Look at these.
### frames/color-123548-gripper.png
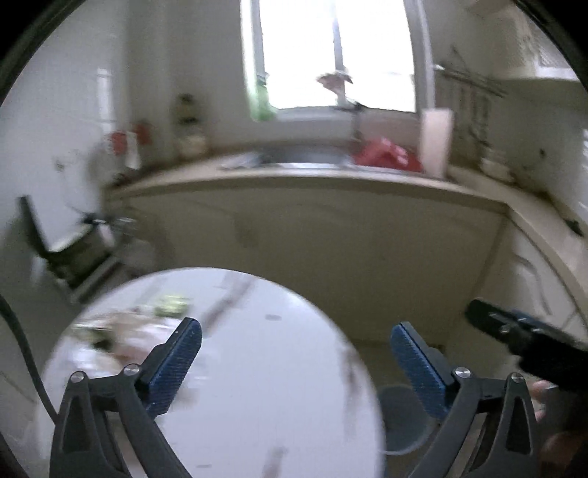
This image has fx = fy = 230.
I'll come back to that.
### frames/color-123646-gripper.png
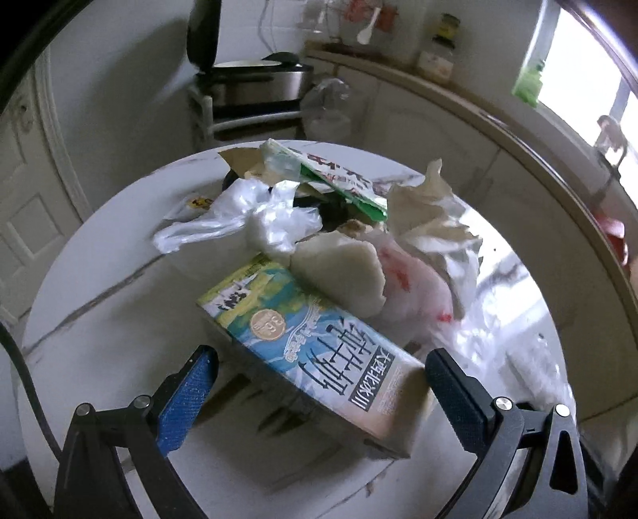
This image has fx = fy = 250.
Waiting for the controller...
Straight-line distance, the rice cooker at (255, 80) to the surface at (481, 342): 80.8 centimeters.
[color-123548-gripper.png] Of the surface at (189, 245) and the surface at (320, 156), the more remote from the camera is the surface at (320, 156).
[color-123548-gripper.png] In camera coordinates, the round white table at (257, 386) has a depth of 22.3 centimeters.
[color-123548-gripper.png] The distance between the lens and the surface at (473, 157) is 76.6 centimeters.
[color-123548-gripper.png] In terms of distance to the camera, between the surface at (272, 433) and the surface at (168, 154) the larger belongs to the surface at (168, 154).
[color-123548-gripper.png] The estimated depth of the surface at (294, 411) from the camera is 19.6 centimeters.
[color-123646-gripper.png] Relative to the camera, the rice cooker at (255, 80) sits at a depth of 57.2 centimeters.
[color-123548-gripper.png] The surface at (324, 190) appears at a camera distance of 51.4 centimeters.
